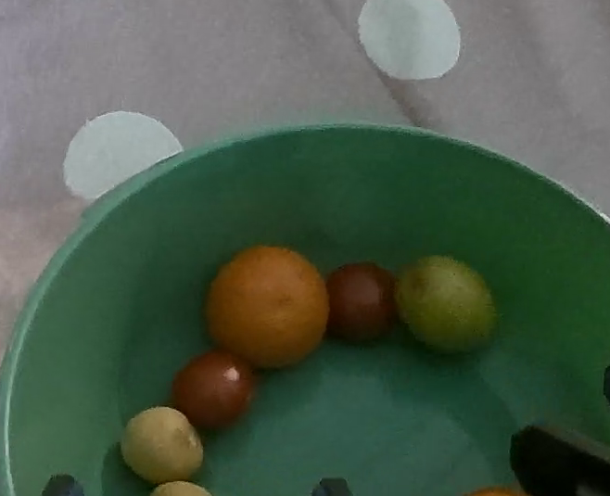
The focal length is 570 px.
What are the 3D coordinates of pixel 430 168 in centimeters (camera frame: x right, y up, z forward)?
(4.8, 3.1, 21.2)

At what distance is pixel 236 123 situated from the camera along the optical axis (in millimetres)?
334

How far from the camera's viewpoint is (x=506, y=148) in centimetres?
33.2

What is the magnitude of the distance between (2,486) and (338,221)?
6.15 inches

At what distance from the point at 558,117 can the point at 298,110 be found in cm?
16.6

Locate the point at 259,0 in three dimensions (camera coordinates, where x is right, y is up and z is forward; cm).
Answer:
(-2.3, 16.2, 34.5)

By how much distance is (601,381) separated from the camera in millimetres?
187

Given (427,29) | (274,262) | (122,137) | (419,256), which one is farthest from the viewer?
(427,29)

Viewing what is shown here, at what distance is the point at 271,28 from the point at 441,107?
0.12 meters

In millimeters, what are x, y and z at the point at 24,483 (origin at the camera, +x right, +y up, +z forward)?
(-62, -51, 107)

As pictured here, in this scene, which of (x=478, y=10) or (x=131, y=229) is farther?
(x=478, y=10)

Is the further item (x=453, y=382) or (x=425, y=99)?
(x=425, y=99)

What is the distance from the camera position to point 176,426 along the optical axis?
174 millimetres

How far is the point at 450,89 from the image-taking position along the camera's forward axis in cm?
33.7

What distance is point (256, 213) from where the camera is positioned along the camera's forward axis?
0.21 m

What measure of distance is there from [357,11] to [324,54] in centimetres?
3.7

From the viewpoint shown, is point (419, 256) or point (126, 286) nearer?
point (126, 286)

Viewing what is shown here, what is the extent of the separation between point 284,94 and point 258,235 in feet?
0.52

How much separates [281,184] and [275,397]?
0.260 feet

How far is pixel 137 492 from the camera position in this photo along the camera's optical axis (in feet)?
0.56

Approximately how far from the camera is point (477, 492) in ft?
0.53

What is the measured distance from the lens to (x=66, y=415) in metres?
0.15

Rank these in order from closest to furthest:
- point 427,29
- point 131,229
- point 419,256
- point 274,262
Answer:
point 131,229
point 274,262
point 419,256
point 427,29
